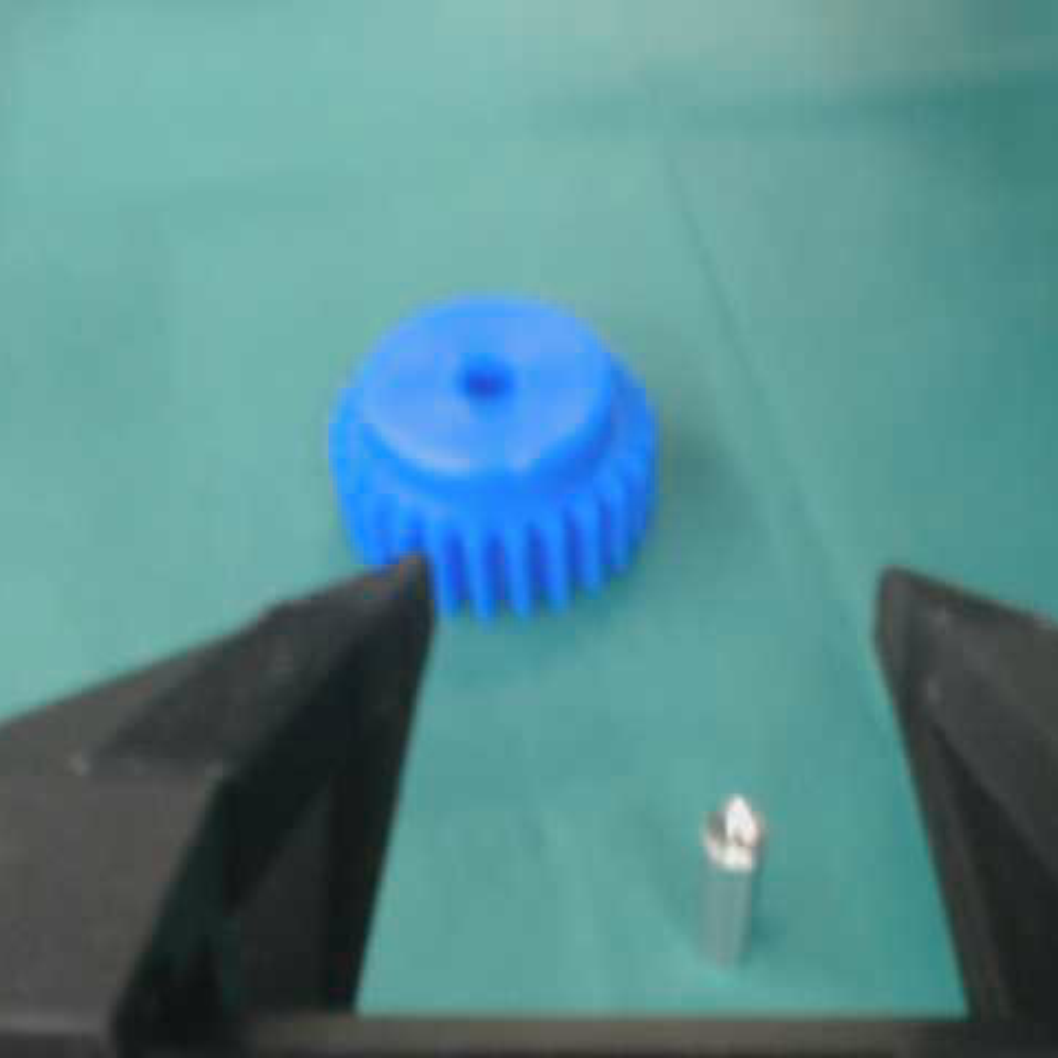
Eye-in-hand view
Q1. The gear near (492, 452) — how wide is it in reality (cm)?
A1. 7.9 centimeters, roughly.

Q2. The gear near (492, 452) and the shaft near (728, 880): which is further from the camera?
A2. The gear.

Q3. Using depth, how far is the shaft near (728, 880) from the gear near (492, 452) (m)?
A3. I get 0.114 meters.

